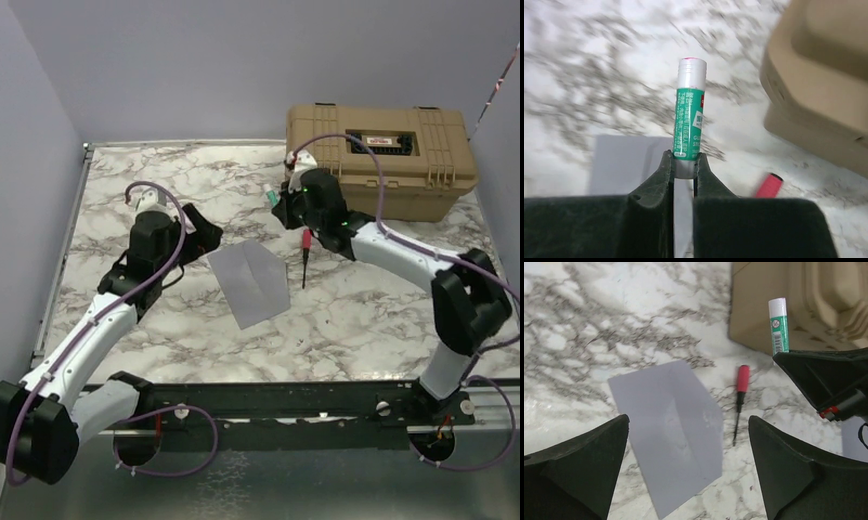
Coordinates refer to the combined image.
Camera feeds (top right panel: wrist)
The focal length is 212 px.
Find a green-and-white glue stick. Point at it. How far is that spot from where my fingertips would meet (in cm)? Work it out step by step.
Where the fingertips would meet: at (689, 158), depth ~ 14.9 cm
Green-and-white glue stick: at (689, 115), depth ~ 13.3 cm
Forward = object depth - fingertip depth = 13.3 - 14.9 = -1.6 cm
Right of the fingertips ~ 0.1 cm
Down from the fingertips ~ -2.9 cm
Distance = sqrt(forward**2 + right**2 + down**2) = sqrt((-1.6)**2 + 0.1**2 + (-2.9)**2) = 3.3 cm
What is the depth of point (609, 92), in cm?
34.0
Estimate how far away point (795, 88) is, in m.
0.106
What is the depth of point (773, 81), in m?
0.120
